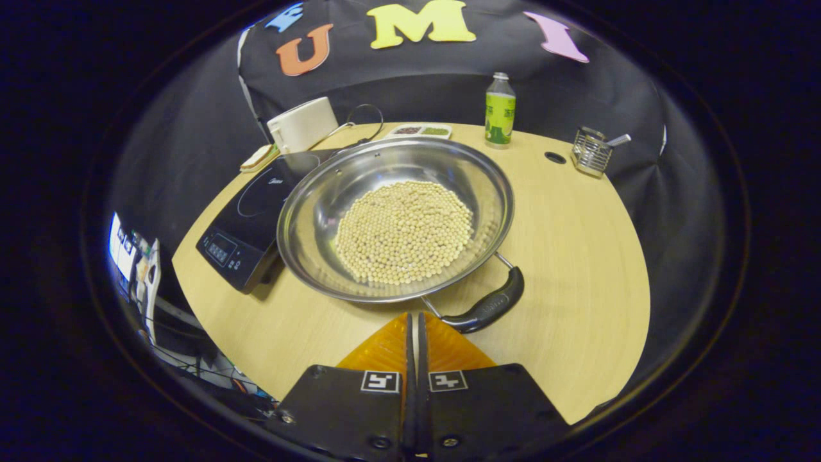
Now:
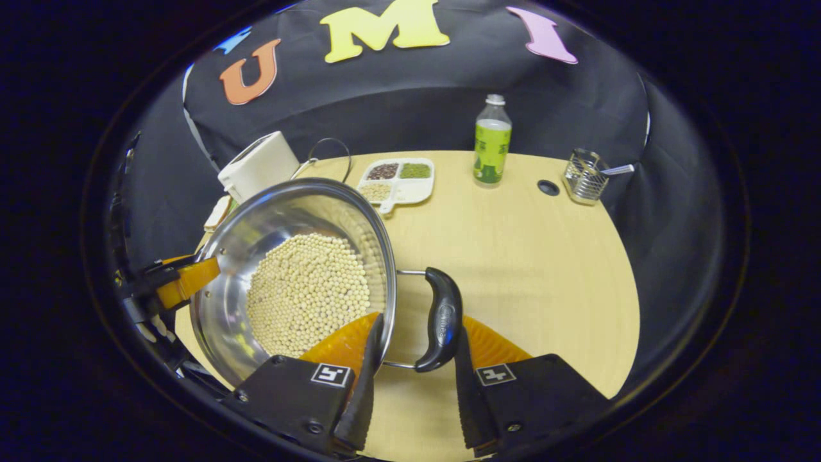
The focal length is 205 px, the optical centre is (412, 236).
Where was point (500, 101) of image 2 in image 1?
[505, 76]
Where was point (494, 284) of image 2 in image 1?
hidden
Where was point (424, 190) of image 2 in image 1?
hidden
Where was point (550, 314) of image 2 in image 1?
[542, 246]
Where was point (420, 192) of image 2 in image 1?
hidden
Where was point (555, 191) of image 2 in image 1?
[562, 161]
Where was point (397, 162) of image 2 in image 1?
[421, 126]
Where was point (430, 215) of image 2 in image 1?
hidden
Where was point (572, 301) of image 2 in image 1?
[567, 242]
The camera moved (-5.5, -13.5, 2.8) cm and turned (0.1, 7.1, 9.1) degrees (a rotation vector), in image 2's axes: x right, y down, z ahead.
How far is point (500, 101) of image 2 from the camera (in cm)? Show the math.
In image 1: (505, 76)
Lens distortion: too large to triangulate
Estimated depth ≈ 24.6 cm
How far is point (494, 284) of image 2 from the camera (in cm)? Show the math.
In image 1: hidden, so can't triangulate
Estimated depth ≈ 27.1 cm
